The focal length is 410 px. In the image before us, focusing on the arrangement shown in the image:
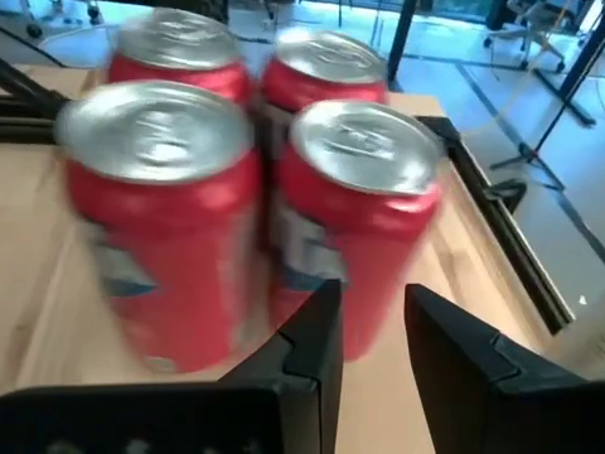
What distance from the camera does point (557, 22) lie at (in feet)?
10.595

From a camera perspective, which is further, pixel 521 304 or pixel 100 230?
pixel 521 304

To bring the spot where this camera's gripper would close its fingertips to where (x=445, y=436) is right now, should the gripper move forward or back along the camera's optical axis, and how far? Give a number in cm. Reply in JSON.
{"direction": "back", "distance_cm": 3.3}

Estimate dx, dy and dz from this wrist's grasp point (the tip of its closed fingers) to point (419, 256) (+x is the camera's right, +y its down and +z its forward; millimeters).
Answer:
(116, 16, 365)

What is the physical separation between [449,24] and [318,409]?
13.984 ft

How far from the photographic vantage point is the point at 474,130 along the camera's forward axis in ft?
7.822

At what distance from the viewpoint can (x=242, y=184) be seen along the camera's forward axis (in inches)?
5.35

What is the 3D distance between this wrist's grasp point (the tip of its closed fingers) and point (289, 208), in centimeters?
5.1

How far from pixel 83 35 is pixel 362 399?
8.719 feet

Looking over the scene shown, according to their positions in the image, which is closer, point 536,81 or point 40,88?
point 40,88

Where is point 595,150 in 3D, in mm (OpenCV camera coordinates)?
(1869, -488, 2409)

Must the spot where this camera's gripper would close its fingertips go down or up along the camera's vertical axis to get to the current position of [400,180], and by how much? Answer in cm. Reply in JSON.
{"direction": "up", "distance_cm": 3.4}

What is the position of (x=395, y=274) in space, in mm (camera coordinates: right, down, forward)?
(37, 19, 158)

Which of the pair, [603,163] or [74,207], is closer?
[74,207]

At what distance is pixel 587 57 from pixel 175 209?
11.787 ft

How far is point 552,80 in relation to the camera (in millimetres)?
3062

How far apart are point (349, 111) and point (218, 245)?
0.234 ft

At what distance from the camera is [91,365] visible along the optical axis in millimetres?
352

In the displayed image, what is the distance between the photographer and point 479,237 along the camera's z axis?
1.657 feet

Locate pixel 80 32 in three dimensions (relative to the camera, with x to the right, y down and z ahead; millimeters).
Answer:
(-1206, -1064, 2355)

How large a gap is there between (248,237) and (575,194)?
2434 mm

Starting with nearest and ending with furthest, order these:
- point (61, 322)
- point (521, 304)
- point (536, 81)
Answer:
point (61, 322)
point (521, 304)
point (536, 81)

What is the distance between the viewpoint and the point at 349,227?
135 mm

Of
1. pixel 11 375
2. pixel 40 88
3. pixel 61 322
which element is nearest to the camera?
pixel 11 375

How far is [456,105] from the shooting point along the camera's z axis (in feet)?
8.434

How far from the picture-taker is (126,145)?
0.129 m
